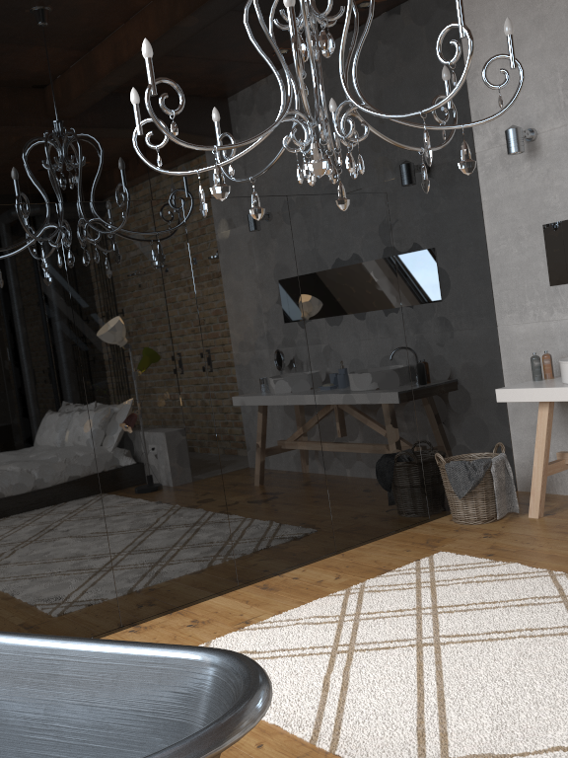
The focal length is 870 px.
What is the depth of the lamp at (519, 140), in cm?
524.9
